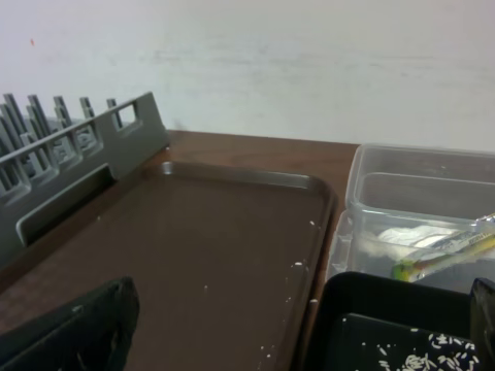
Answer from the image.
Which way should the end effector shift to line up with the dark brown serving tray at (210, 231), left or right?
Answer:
left
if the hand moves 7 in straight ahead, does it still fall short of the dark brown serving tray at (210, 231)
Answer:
yes
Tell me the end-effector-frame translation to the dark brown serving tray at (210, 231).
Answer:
left: 4.1 in, down: 5.6 in and forward: 10.3 in
